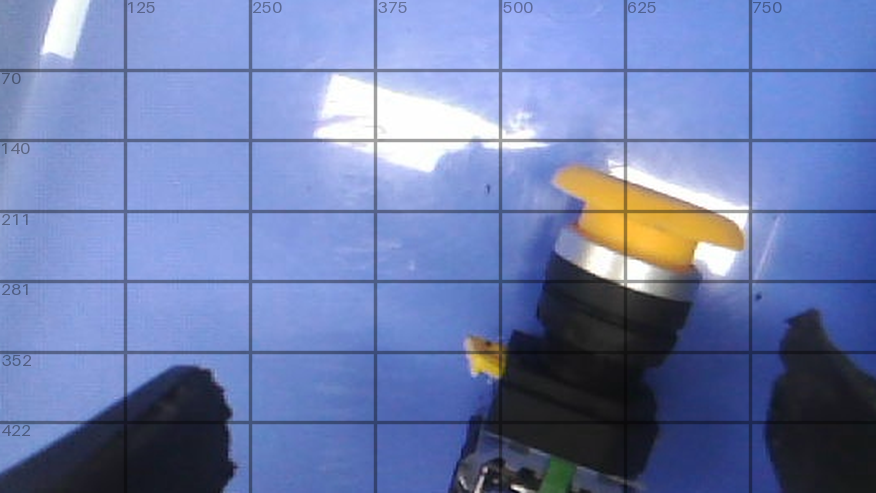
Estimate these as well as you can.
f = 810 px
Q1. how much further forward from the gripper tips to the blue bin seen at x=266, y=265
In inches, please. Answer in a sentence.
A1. Only counting the approach direction, the blue bin seen at x=266, y=265 is forward of the fingertip plane by 2.9 inches.

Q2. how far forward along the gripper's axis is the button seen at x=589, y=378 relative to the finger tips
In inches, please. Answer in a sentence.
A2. The forward offset of the button seen at x=589, y=378 from the gripper's fingertips along the approach axis is 1.8 inches.

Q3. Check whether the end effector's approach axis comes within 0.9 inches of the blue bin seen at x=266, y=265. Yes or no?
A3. no

